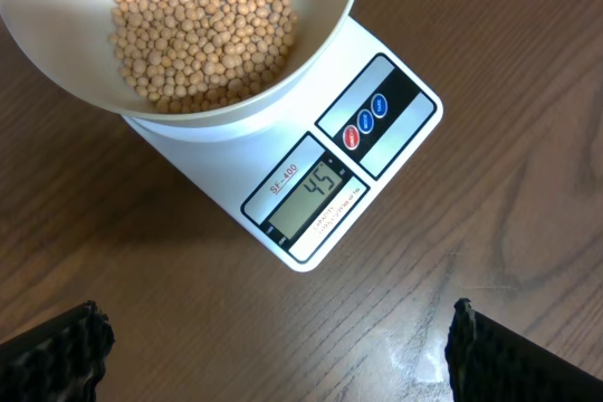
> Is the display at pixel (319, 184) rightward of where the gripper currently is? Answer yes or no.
yes
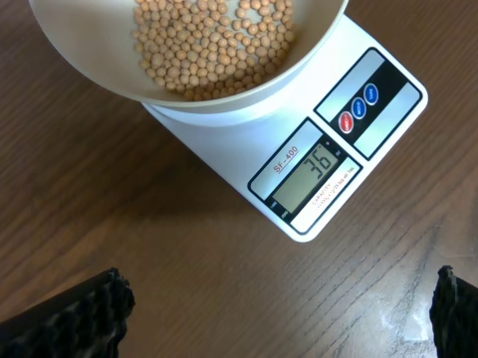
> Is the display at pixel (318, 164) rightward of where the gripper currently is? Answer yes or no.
yes
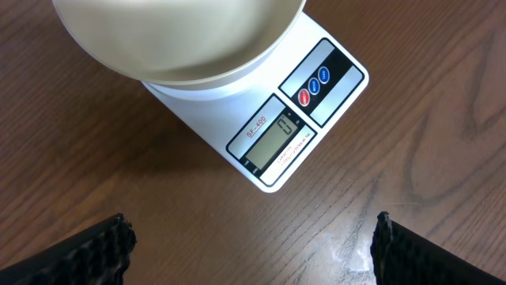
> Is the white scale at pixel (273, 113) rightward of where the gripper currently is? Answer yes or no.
yes
